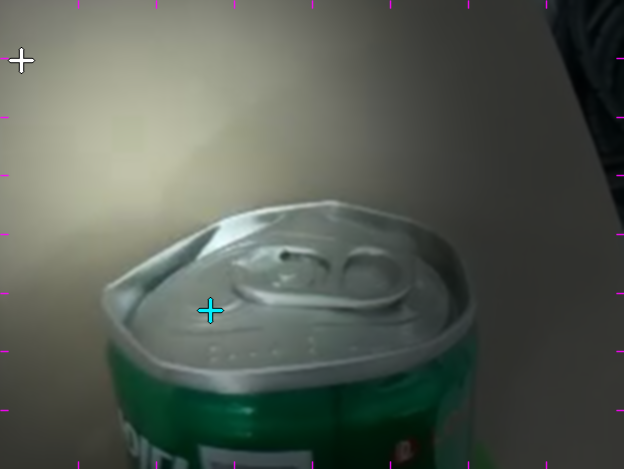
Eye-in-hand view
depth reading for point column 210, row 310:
10.3 cm
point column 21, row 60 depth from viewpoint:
12.0 cm
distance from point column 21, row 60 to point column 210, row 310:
5.2 cm
